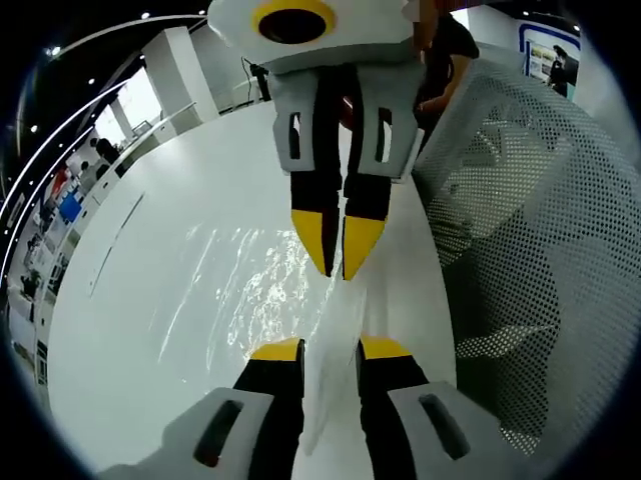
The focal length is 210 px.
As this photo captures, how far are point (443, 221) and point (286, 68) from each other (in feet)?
0.664

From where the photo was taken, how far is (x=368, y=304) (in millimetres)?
152

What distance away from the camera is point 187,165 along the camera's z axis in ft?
1.295

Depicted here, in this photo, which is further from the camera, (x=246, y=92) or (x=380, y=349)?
(x=246, y=92)

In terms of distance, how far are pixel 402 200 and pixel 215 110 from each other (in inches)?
185.98

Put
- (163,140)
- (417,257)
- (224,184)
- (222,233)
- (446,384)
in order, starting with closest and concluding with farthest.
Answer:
(446,384), (417,257), (222,233), (224,184), (163,140)

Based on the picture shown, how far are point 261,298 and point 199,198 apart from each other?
0.719 ft

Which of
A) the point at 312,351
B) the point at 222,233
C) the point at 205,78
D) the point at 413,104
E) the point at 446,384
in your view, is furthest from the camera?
the point at 205,78

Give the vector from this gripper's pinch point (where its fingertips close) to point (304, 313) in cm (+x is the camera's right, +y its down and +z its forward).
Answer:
(-1.4, 0.5, 3.2)

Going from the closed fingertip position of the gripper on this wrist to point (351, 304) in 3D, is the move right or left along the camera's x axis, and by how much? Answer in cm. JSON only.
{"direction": "right", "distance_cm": 2.1}

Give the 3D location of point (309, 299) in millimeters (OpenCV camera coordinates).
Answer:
(-13, 46, 163)

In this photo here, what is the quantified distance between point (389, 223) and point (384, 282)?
0.062 meters

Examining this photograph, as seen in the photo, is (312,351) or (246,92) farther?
(246,92)

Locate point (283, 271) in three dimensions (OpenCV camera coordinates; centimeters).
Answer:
(-3.7, 2.6, 18.3)

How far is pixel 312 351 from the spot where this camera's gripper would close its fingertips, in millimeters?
32

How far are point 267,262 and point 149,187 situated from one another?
1.577 ft

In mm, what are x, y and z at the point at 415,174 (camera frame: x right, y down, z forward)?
(116, -88, 251)

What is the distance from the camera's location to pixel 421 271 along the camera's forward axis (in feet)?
0.526

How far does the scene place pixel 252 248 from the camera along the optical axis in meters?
0.204

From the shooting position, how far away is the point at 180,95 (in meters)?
2.624

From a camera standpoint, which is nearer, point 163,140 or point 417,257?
point 417,257

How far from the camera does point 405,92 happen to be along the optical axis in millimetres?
75

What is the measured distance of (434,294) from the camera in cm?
14.7

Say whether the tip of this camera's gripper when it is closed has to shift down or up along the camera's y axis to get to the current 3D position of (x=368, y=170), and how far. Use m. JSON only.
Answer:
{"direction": "up", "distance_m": 0.086}

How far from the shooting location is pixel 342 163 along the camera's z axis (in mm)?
272

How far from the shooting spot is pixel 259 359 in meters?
0.079

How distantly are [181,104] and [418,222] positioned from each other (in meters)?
4.755
